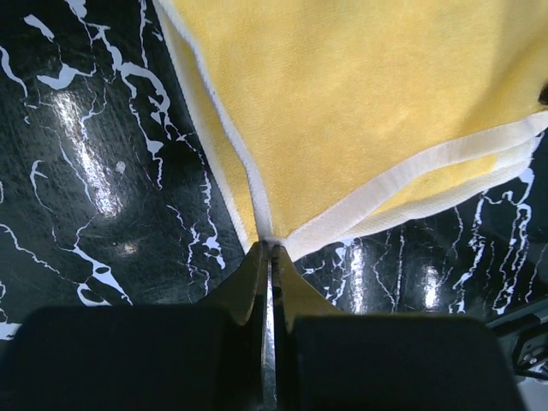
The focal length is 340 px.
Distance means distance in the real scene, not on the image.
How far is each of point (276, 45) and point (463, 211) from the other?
20.8cm

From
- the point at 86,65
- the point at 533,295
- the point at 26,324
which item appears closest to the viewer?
the point at 26,324

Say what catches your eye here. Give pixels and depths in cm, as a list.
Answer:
- yellow towel [368, 94]: 19.2 cm

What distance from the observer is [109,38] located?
5.92 inches

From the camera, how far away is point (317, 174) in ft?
0.649

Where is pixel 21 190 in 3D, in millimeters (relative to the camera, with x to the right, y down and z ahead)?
(-127, -9, 166)

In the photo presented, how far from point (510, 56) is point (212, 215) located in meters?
0.214

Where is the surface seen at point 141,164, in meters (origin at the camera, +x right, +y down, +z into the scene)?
(-0.072, -0.024, 0.179)

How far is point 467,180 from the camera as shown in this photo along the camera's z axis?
243 millimetres

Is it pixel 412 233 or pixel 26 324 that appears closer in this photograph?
pixel 26 324

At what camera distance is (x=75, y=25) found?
14.5cm

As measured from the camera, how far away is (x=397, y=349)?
3.2 centimetres

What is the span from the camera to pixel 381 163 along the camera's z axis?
0.212 meters

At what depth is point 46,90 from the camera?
0.151 metres

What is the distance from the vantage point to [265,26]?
0.526 feet

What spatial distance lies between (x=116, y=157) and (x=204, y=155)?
4.6 centimetres

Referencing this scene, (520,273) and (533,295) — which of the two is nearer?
(520,273)

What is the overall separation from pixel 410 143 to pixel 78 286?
224 mm
